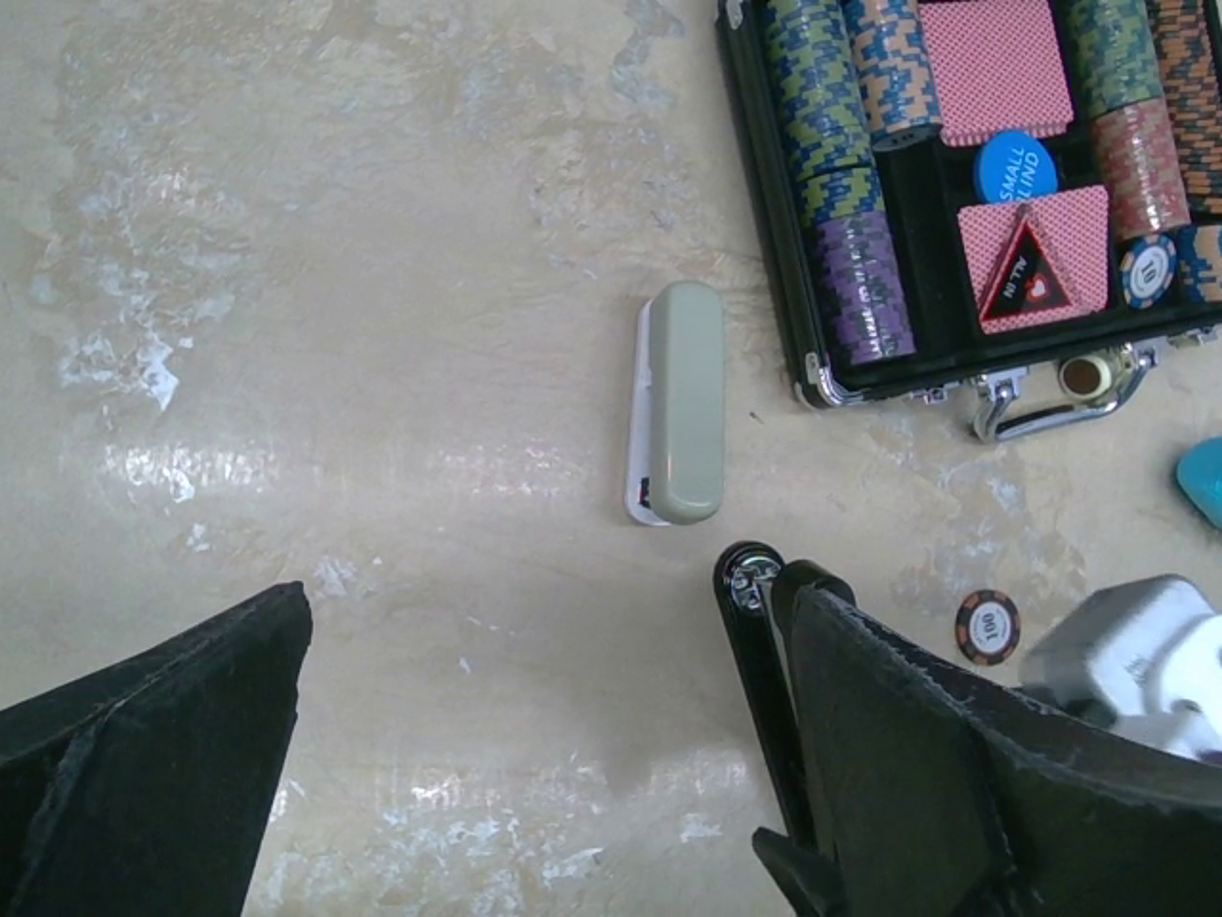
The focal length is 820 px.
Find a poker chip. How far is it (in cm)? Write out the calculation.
Pixel: (990, 616)
Opposite edges: (988, 589), (988, 665)
Apparent size = 665 - 589 = 76 px
Actual size ≈ 4.0 cm
Depth = focal length * actual size / apparent size = 820 * 4.0 / 76 = 43.2 cm
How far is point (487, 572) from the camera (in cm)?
36.0
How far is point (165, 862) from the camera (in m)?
0.10
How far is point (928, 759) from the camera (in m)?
0.09
